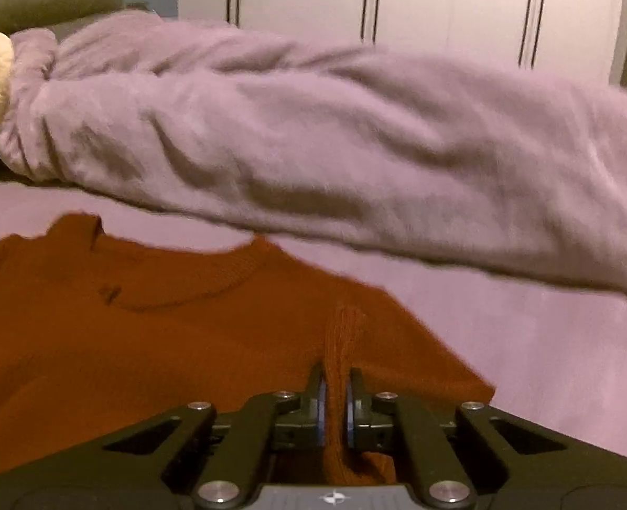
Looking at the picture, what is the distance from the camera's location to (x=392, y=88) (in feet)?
1.152

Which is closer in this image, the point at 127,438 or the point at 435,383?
the point at 127,438

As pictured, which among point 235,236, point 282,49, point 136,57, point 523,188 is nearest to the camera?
point 523,188

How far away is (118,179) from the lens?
1.323 feet

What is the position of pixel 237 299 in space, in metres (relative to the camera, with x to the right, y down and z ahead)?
(-0.051, 0.029, 0.257)

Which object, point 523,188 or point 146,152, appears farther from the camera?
point 146,152

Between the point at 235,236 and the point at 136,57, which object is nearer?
the point at 235,236

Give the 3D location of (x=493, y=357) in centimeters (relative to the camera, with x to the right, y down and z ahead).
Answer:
(11.4, 6.4, 22.4)

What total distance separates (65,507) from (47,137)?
0.560 m

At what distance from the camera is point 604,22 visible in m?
1.213

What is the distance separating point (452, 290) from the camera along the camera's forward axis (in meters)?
0.278

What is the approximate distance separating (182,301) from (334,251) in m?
0.129

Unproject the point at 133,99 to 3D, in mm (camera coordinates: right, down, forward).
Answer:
(-213, -186, 404)

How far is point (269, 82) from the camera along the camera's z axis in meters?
0.393

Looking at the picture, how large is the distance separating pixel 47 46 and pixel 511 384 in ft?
3.269

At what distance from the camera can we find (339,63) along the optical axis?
41.5 cm

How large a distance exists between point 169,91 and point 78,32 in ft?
2.179

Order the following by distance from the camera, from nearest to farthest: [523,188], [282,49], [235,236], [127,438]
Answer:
1. [127,438]
2. [523,188]
3. [235,236]
4. [282,49]

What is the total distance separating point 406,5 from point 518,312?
1905 millimetres

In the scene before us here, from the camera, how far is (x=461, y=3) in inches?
59.48

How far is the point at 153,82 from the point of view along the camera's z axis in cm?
41.6

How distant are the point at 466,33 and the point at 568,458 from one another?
2025mm

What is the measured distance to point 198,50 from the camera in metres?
0.542
